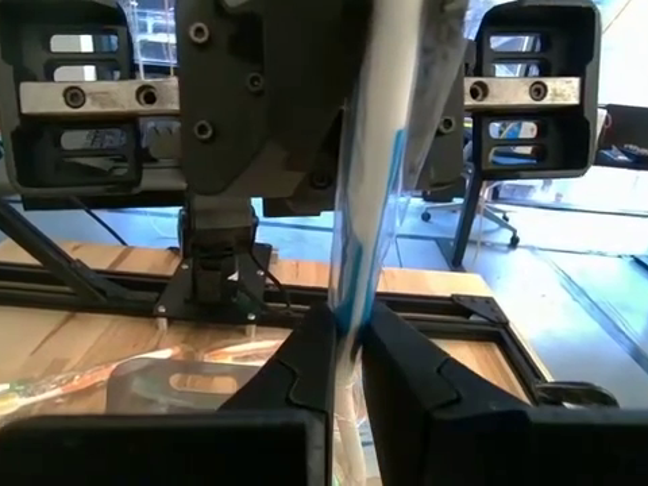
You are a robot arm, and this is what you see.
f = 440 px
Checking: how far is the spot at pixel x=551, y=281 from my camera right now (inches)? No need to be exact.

Maybe 114 in.

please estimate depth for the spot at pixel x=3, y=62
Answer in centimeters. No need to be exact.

Close to 12 cm.

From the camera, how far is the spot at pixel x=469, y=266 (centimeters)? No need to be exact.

Maybe 295 cm.

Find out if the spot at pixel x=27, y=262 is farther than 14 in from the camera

Yes

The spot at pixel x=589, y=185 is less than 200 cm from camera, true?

No

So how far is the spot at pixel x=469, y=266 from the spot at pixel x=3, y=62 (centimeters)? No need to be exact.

Around 303 cm.

